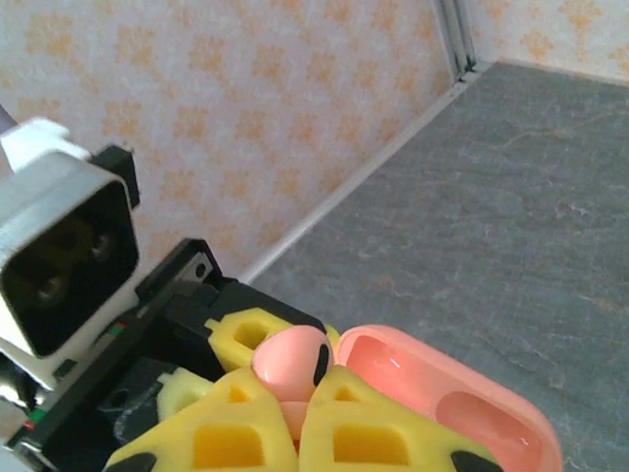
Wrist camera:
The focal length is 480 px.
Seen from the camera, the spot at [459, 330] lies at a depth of 21.3in.
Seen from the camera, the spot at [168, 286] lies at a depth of 6.9in.
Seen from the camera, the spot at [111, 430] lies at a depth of 5.8in.
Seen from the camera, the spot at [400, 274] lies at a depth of 24.4in.
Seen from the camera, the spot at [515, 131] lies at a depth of 27.4in.
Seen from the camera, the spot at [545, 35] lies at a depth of 28.3in.
